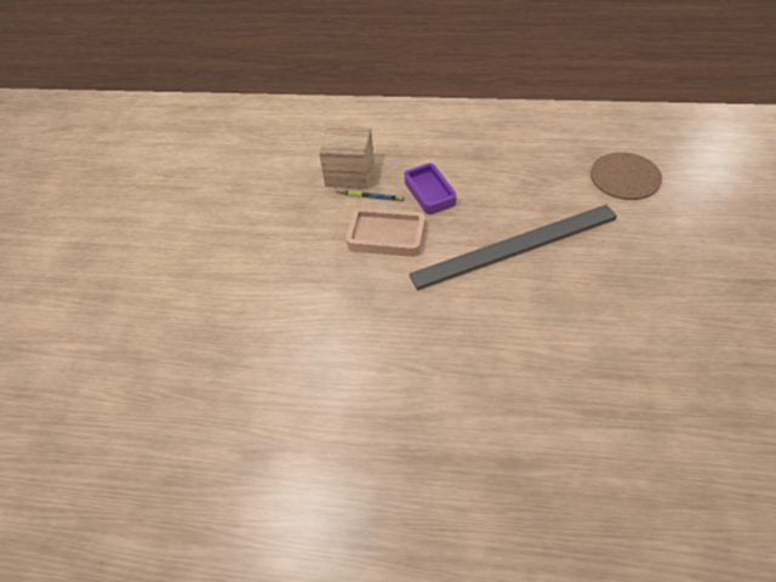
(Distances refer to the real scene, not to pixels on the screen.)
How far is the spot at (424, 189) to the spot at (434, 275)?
5.9in
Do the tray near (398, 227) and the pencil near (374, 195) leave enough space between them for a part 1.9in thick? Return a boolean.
false
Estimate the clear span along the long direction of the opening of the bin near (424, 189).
2.6in
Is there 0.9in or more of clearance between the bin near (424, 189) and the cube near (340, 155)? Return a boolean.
true
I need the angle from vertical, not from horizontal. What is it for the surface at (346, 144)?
90°
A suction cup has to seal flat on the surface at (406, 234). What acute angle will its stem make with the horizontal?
90°
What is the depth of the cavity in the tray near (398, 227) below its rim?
0.4in
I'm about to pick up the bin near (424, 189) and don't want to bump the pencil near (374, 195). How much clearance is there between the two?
0.5in
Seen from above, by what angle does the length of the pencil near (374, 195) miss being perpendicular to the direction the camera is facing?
13°
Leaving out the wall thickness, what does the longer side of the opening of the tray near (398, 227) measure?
3.1in
